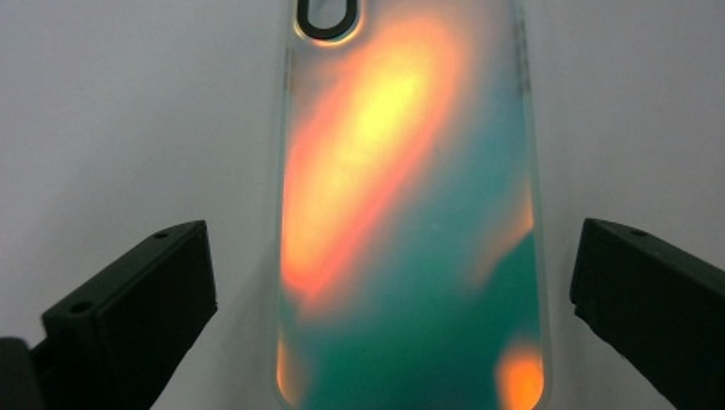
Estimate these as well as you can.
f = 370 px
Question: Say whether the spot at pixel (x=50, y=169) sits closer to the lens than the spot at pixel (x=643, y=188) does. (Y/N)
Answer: N

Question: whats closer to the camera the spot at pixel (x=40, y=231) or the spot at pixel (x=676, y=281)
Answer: The spot at pixel (x=676, y=281)

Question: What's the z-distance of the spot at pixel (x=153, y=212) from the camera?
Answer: Approximately 0.125 metres

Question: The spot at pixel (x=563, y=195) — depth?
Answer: Approximately 0.111 metres

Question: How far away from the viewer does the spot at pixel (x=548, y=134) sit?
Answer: Approximately 0.115 metres

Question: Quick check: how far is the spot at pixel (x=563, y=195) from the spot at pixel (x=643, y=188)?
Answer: Approximately 0.023 metres

